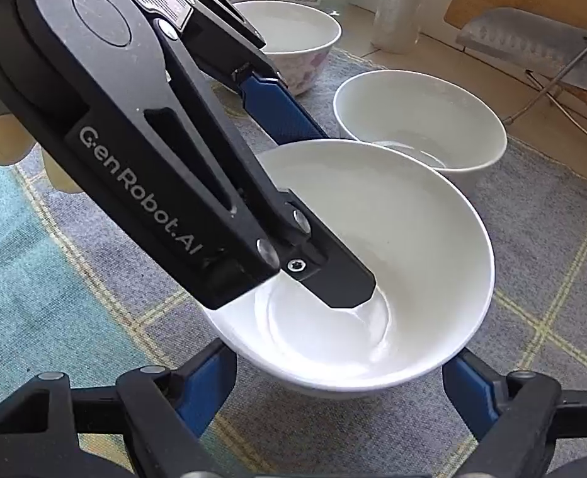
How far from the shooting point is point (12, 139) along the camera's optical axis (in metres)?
0.122

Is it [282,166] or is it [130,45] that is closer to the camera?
[130,45]

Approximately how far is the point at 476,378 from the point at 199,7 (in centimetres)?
14.5

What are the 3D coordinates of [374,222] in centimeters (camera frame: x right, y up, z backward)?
(3.2, 0.6, -18.2)

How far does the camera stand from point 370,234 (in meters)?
0.183

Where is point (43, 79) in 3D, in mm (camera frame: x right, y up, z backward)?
(-46, 29, -74)

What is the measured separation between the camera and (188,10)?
13.2cm

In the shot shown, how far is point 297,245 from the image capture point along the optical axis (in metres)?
0.119

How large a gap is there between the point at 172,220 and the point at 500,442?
2.76 inches

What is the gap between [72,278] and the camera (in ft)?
0.764

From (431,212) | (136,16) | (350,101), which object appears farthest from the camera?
(350,101)

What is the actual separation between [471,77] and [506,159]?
13.5cm

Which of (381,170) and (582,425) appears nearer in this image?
(582,425)

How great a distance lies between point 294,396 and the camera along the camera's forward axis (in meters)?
0.201

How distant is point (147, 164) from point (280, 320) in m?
0.091

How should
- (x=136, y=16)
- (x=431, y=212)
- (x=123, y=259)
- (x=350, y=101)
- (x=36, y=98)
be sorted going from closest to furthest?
(x=36, y=98) < (x=136, y=16) < (x=431, y=212) < (x=123, y=259) < (x=350, y=101)

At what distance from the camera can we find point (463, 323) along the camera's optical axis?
0.132 m

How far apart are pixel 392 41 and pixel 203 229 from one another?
41.1cm

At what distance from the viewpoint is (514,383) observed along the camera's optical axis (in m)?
0.094

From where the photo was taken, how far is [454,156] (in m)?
0.299

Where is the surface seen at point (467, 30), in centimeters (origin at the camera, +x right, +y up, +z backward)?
(14.9, 18.4, -36.3)

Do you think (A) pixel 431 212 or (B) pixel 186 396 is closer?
(B) pixel 186 396

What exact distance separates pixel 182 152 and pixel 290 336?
0.278ft
